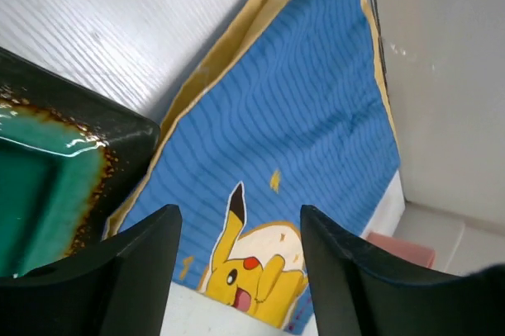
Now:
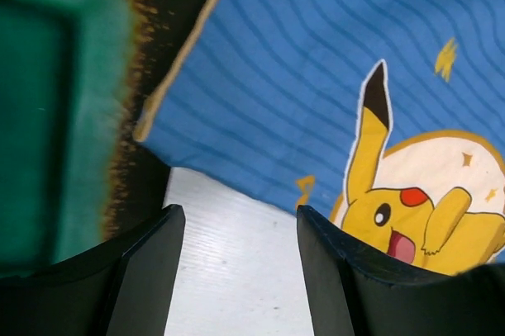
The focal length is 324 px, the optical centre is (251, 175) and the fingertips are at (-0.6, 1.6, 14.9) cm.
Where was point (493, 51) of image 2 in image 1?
[298, 176]
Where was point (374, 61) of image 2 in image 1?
[236, 182]
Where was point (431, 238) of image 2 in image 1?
[261, 291]
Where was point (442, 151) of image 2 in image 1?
[270, 233]
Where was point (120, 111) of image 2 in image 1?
[78, 220]
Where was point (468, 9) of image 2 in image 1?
[284, 154]
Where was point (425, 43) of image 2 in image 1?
[263, 172]
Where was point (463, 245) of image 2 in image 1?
[279, 294]
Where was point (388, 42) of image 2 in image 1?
[243, 171]
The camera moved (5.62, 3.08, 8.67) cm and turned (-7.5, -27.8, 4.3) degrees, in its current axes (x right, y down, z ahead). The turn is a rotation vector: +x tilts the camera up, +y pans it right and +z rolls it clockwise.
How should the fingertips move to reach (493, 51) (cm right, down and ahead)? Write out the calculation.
In image 1: (298, 176)
Lens distortion: small
Corrected for the turn = (298, 176) rotated by (7.5, 27.8, -4.3) degrees = (487, 116)
Parallax in y = 116 - 51 = 65 px
Pixels from centre = 116 - 175 = -59 px
Depth = (focal length * move down - pixels from centre * move ahead) / parallax = (324 * 3.08 - (-59) * 8.67) / 65 = (997.92 - (-511.53)) / 65 = 1509.45 / 65 = 23.2 cm
Right of the camera ~ 17.5 cm
Down from the camera ~ -9.0 cm
Offset = (right, down, depth) - fingertips = (17.5, -9.0, 23.2) - (-0.6, 1.6, 14.9) = (18.1, -10.6, 8.3) cm
If I closed now, would that point be between the fingertips? no
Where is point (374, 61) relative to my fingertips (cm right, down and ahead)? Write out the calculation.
In image 1: (236, 182)
Lens distortion: small
Corrected for the turn = (236, 182) rotated by (7.5, 27.8, -4.3) degrees = (403, 132)
Parallax in y = 132 - 61 = 71 px
Pixels from centre = 132 - 175 = -43 px
Depth = (focal length * move down - pixels from centre * move ahead) / parallax = (324 * 3.08 - (-43) * 8.67) / 71 = (997.92 - (-372.81)) / 71 = 1370.73 / 71 = 19.3 cm
Right of the camera = (x - centre x) * depth / focal length = (374 - 251) * 19.3 / 324 = 7.3 cm
Down from the camera = (y - centre y) * depth / focal length = (61 - 175) * 19.3 / 324 = -6.8 cm
Offset = (right, down, depth) - fingertips = (7.3, -6.8, 19.3) - (-0.6, 1.6, 14.9) = (7.9, -8.4, 4.4) cm
If I closed now, would that point be between the fingertips? no
